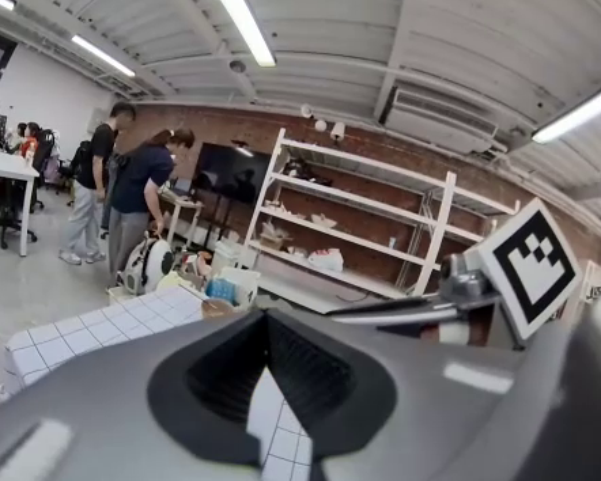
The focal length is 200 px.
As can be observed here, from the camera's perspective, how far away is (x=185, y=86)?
9.476 feet

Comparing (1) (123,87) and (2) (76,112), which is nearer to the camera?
(2) (76,112)

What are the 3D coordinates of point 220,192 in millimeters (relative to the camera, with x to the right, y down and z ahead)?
(-1075, -653, 2590)

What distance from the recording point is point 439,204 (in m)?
2.602

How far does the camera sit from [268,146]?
2.881 metres

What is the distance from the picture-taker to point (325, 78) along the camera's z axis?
2.171 m

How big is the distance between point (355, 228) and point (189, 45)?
342.0 cm

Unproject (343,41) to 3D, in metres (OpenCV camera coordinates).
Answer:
(0.531, -1.931, 1.505)

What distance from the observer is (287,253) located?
7.675ft

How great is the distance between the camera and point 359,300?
2.858 m

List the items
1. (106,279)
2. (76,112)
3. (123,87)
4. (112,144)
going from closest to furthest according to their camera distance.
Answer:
(112,144) < (106,279) < (76,112) < (123,87)

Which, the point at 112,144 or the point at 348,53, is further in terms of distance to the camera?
the point at 348,53

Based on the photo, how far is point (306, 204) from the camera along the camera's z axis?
2833 mm

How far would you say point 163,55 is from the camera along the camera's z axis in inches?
75.05

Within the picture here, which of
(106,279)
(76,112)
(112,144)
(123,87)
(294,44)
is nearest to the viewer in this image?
(112,144)

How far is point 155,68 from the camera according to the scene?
2.289m

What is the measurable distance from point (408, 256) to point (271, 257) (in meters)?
1.739

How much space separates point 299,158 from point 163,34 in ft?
8.486

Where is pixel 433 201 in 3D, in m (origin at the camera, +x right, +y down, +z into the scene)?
(1.812, -0.474, 2.613)

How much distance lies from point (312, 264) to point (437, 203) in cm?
191.8

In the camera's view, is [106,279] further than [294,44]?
No

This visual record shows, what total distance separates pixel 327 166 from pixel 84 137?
16.998 feet

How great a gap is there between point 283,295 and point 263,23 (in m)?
2.965
